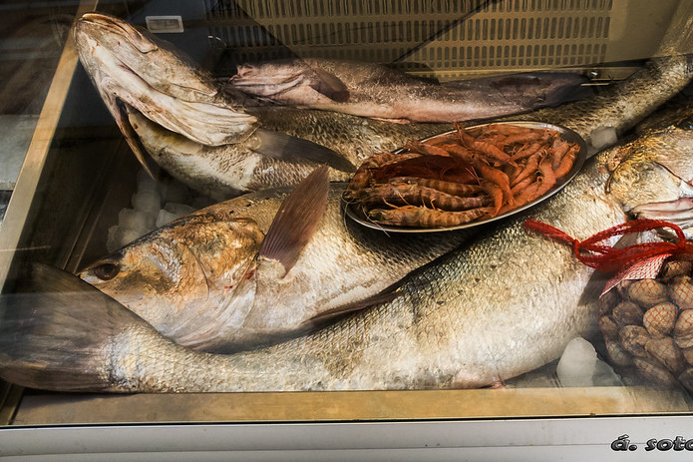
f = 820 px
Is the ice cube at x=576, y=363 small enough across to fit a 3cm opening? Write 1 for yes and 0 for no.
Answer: 0
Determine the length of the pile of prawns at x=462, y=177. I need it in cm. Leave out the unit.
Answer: 32.1
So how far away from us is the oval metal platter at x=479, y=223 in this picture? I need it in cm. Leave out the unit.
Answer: 104.4
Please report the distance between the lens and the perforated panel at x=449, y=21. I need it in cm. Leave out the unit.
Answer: 121.3
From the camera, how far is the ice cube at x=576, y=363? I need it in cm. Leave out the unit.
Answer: 100.6
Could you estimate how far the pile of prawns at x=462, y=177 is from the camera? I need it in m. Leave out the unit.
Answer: 1.088
